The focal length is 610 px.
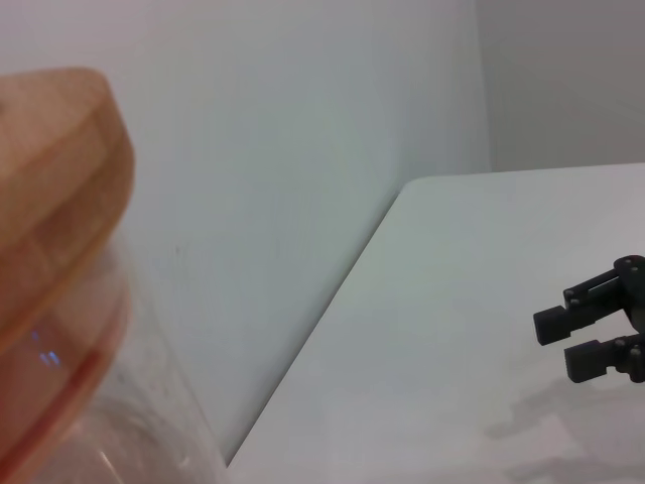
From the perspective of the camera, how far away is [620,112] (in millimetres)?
998

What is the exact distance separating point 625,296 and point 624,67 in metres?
0.71

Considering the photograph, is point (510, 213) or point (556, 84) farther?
point (556, 84)

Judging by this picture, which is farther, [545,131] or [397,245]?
[545,131]

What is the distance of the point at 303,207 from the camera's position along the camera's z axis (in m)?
0.55

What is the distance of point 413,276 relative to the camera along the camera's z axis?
1.937 ft

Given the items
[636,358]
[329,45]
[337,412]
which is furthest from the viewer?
[329,45]

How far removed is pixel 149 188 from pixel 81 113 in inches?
2.45

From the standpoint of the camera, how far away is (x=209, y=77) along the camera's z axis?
424 mm

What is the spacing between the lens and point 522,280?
0.55 metres

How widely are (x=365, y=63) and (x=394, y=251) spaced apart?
202 mm

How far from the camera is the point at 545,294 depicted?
20.50 inches

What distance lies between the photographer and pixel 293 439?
0.44 m

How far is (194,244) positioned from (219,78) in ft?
0.39

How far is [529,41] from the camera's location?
1.00 metres

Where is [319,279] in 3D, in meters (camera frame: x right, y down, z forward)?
(0.004, 0.033, 0.578)

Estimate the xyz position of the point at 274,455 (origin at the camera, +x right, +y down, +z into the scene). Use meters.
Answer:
(-0.029, 0.148, 0.434)

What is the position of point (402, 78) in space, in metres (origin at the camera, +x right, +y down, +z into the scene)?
(0.105, -0.202, 0.745)

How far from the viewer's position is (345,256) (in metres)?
0.62

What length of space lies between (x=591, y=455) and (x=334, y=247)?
0.30 meters

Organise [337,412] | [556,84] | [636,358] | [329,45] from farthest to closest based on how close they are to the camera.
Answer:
[556,84], [329,45], [337,412], [636,358]

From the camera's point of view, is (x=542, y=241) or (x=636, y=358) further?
(x=542, y=241)

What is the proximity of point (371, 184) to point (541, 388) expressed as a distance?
0.31 m
